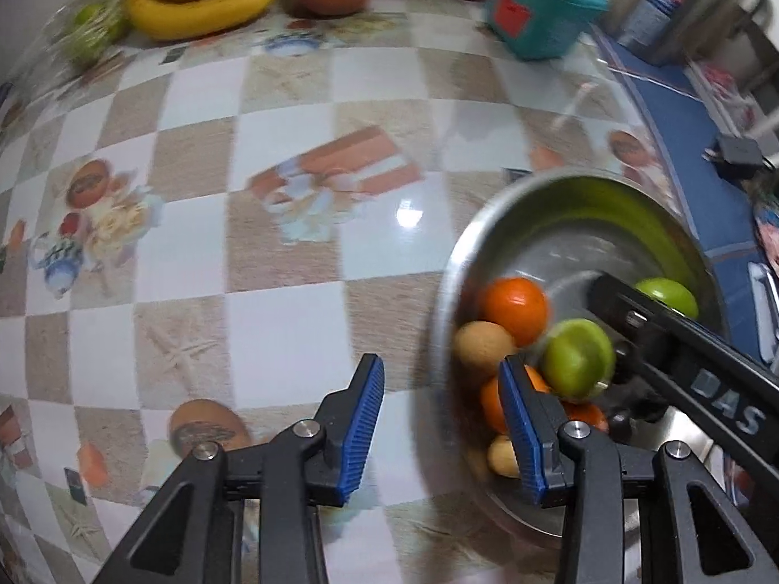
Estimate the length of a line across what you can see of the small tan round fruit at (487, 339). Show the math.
Actual span ≈ 2.4 cm
Opposite edges: (466, 365), (500, 325)
Apparent span = √((500 - 466)² + (365 - 325)²) = 52 px
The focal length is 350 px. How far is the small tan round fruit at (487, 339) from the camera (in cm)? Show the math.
Distance from the camera = focal length · actual span / apparent span = 350 · 2.4 / 52 = 16.2 cm
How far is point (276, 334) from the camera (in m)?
0.166
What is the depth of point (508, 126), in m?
0.236
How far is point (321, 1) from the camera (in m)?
0.211
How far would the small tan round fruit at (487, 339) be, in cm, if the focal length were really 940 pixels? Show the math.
Distance from the camera = focal length · actual span / apparent span = 940 · 2.4 / 52 = 43.4 cm
